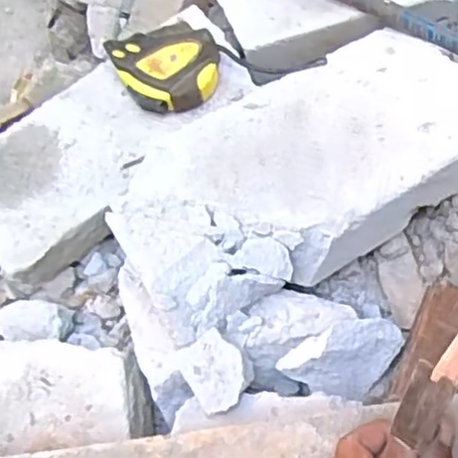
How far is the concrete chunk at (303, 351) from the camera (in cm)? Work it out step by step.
Endpoints: (226, 323), (397, 355)
Real size ≈ 16.2 cm
Size in pixels = √((397 - 226)² + (355 - 323)²) = 174 px
Focal length ≈ 670 px
Depth = focal length × real size / size in pixels = 670 × 16.2 / 174 = 62.4 cm
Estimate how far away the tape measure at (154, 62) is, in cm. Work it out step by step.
Endpoints: (104, 47), (220, 47)
Real size ≈ 12.4 cm
Size in pixels = 220 - 104 = 116 px
Depth = focal length × real size / size in pixels = 670 × 12.4 / 116 = 71.6 cm
